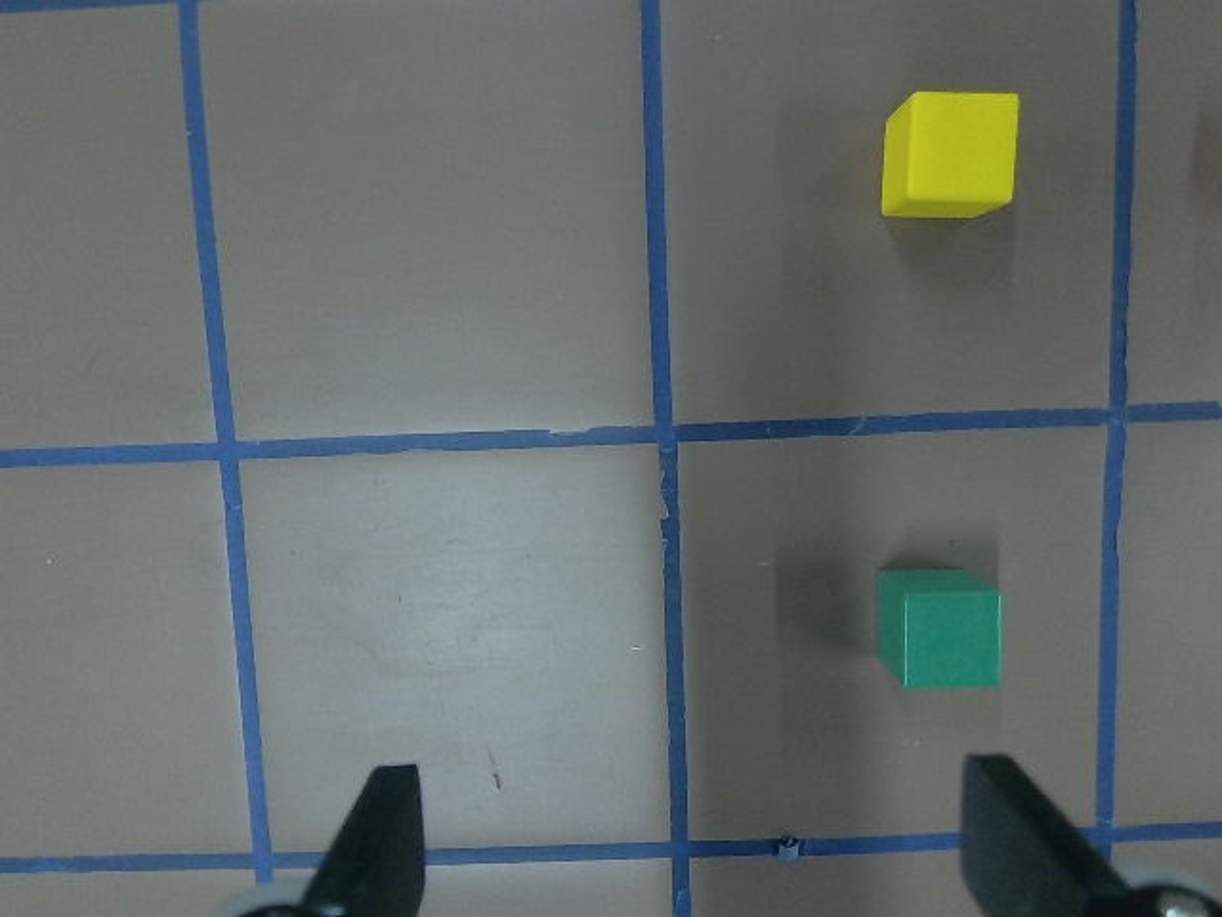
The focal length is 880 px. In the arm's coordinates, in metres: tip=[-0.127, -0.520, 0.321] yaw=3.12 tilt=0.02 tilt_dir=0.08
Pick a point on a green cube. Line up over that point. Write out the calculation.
Green cube: at (940, 616)
Spot straight below the gripper: (651, 502)
Error right in the picture ≈ 0.144 m
Error up in the picture ≈ -0.051 m
Picture right, in the arm's axes = (cos(yaw), sin(yaw)) = (cos(3.12), sin(3.12)) = (-1.000, 0.022)
Picture up, in the arm's axes = (-sin(yaw), cos(yaw)) = (-0.022, -1.000)
Move = error right · picture right + error up · picture up = 0.144 · (-1.000, 0.022) + (-0.051) · (-0.022, -1.000) = (-0.143, 0.054) m
Goal = tip + move = (-0.127, -0.520) + (-0.143, 0.054) = (-0.270, -0.466) m
Length of the move = √((-0.143)² + 0.054²) = 0.153 m
Lined up before the move (within 0.02 m)? 0.153 ≥ 0.02, so no
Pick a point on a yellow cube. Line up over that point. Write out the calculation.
Yellow cube: at (951, 142)
Spot straight below the gripper: (651, 502)
Error right in the picture ≈ 0.140 m
Error up in the picture ≈ 0.178 m
Picture right, in the arm's axes = (cos(yaw), sin(yaw)) = (cos(3.12), sin(3.12)) = (-1.000, 0.022)
Picture up, in the arm's axes = (-sin(yaw), cos(yaw)) = (-0.022, -1.000)
Move = error right · picture right + error up · picture up = 0.140 · (-1.000, 0.022) + 0.178 · (-0.022, -1.000) = (-0.144, -0.175) m
Goal = tip + move = (-0.127, -0.520) + (-0.144, -0.175) = (-0.271, -0.695) m
Length of the move = √((-0.144)² + (-0.175)²) = 0.227 m
Lined up before the move (within 0.02 m)? 0.227 ≥ 0.02, so no
